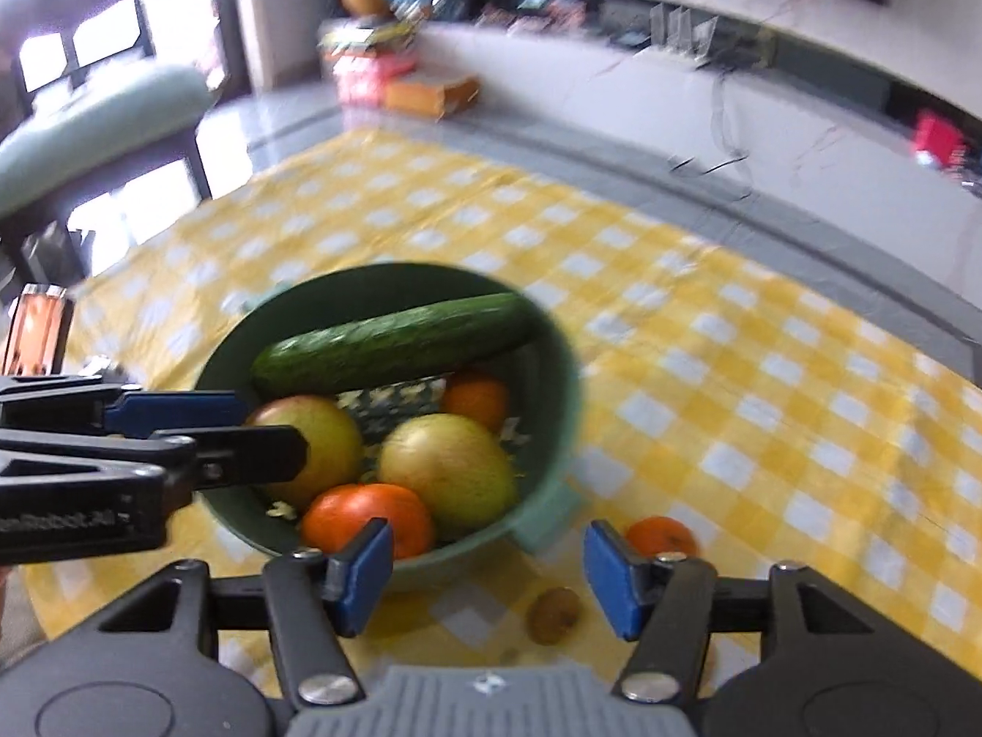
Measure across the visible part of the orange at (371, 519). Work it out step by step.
True size ≈ 5.6 cm
Edges: (305, 513), (433, 526)
Size in the image = √((433 - 305)² + (526 - 513)²) = 129 px
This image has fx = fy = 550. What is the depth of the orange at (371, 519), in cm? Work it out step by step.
Distance from the camera = focal length · true size / size in the image = 550 · 5.6 / 129 = 23.9 cm
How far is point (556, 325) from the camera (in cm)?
28.4
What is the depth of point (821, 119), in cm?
116.8
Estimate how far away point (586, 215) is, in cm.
51.4
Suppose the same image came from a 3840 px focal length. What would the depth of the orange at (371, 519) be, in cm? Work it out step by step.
Distance from the camera = focal length · true size / size in the image = 3840 · 5.6 / 129 = 166.7 cm
